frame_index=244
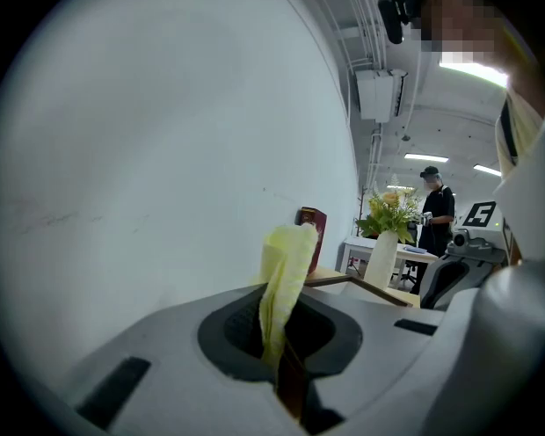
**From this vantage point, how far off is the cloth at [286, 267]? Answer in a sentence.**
Looking through the camera, the cloth at [286, 267] is about 0.082 meters away.

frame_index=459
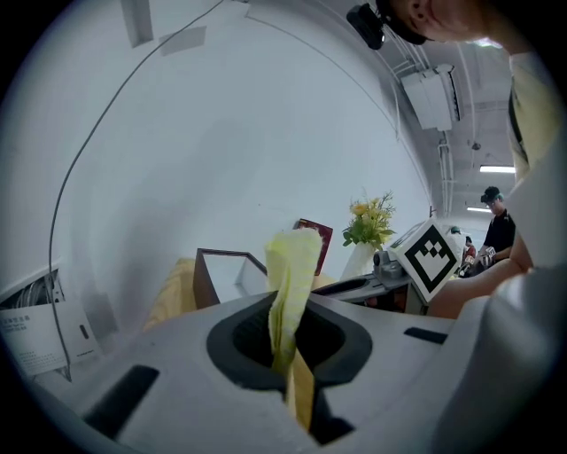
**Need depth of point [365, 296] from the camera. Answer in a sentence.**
Relative to the camera, point [365, 296] sits at a depth of 0.126 meters.

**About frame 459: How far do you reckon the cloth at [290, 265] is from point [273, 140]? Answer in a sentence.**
The distance separating the cloth at [290, 265] and point [273, 140] is roughly 0.509 meters.

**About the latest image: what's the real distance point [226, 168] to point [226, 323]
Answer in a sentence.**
The distance from point [226, 168] to point [226, 323] is 0.443 meters.

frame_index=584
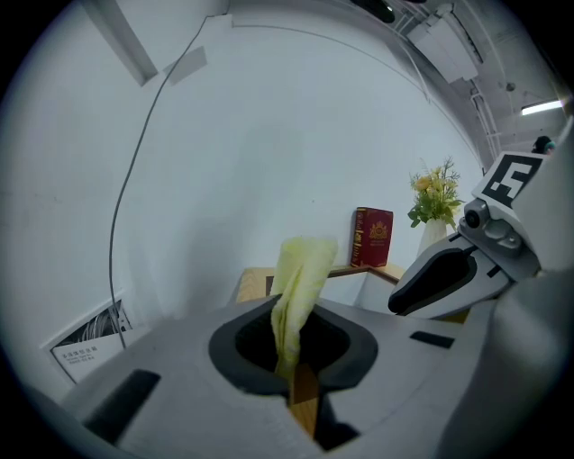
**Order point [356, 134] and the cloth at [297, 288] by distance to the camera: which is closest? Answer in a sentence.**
Of point [356, 134] and the cloth at [297, 288], the lower depth value goes to the cloth at [297, 288].

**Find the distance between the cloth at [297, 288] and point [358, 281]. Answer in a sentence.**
In the real scene, the cloth at [297, 288] and point [358, 281] are separated by 0.204 meters, point to point.

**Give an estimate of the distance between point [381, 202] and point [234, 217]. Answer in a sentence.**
Measured in 3D, the distance from point [381, 202] to point [234, 217] is 0.578 meters.

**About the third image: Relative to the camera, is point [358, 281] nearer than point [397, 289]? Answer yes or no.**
No.

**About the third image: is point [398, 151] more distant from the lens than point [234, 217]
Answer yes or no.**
Yes.

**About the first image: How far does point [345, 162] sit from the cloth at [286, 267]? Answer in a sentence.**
A string stretched from the cloth at [286, 267] to point [345, 162] would measure 1.377 meters.

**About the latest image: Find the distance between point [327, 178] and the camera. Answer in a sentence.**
The camera is separated from point [327, 178] by 0.453 meters.

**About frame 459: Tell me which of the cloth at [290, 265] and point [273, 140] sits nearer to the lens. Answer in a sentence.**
Checking the cloth at [290, 265] against point [273, 140], the one with less depth is the cloth at [290, 265].

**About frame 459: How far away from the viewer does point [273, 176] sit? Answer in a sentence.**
Point [273, 176] appears at a camera distance of 0.472 meters.

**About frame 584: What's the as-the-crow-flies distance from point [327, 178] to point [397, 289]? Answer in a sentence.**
The real-world distance between point [327, 178] and point [397, 289] is approximately 0.419 meters.

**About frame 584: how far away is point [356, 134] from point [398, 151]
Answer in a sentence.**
The straight-line distance between point [398, 151] and point [356, 134] is 0.275 meters.

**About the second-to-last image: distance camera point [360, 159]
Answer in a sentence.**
From where the picture was taken, point [360, 159] is about 0.698 meters away.

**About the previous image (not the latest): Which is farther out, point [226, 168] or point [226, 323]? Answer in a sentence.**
Comparing point [226, 168] with point [226, 323], the object at greater depth is point [226, 168].

